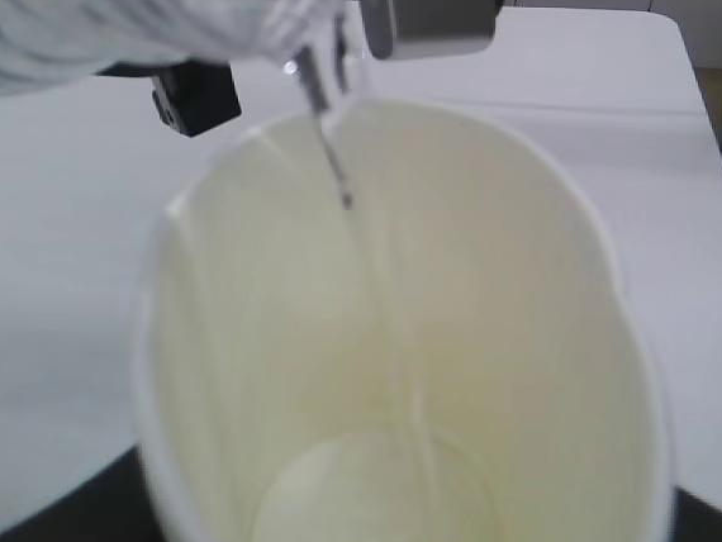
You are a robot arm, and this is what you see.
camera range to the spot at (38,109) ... 17.0 inches
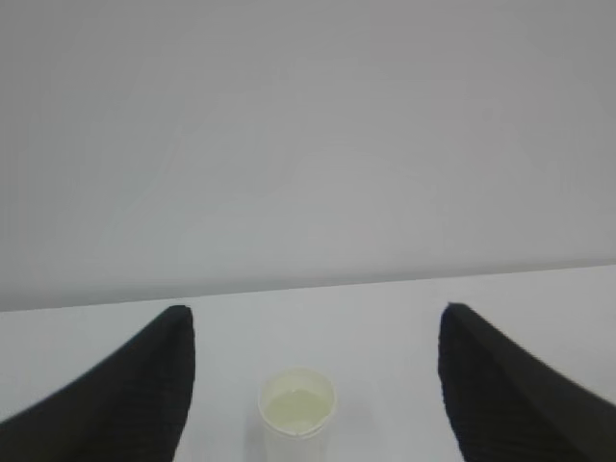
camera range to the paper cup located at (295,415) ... 16.2 inches
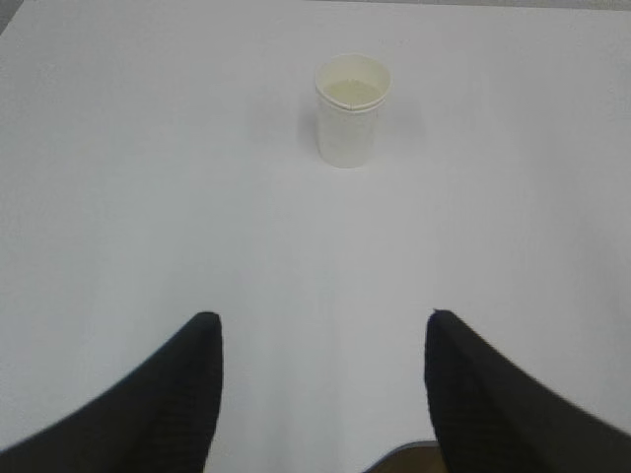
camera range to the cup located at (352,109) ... 15.7 inches
